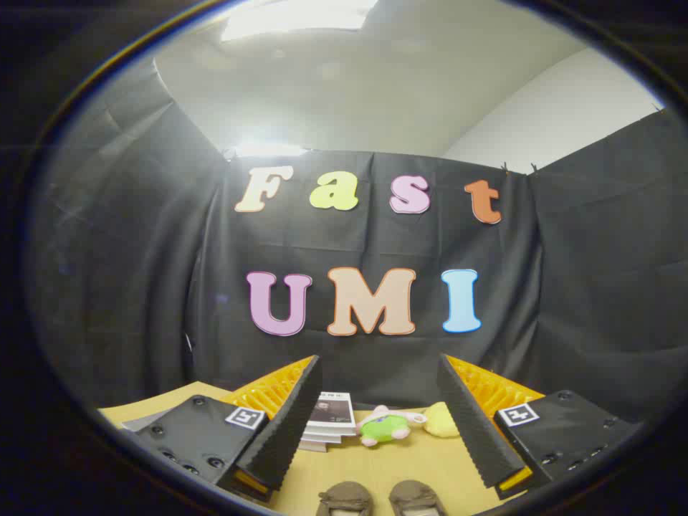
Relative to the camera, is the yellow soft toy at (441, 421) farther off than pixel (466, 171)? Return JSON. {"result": false}
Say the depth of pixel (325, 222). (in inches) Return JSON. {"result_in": 44.1}
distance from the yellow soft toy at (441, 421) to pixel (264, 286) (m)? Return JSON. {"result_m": 0.924}
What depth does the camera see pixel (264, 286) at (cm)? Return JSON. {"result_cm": 103.1}
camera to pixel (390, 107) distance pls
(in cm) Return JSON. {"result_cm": 222.5}
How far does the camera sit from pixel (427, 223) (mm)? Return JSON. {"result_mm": 1077}
